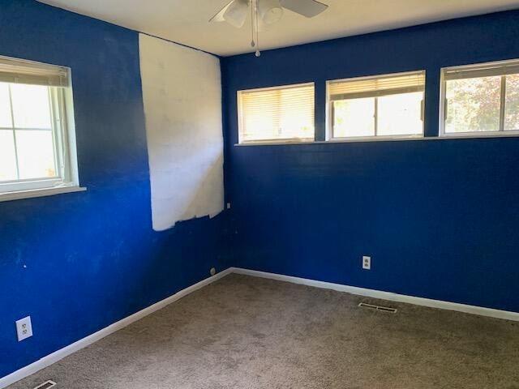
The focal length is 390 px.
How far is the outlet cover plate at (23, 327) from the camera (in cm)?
240.0
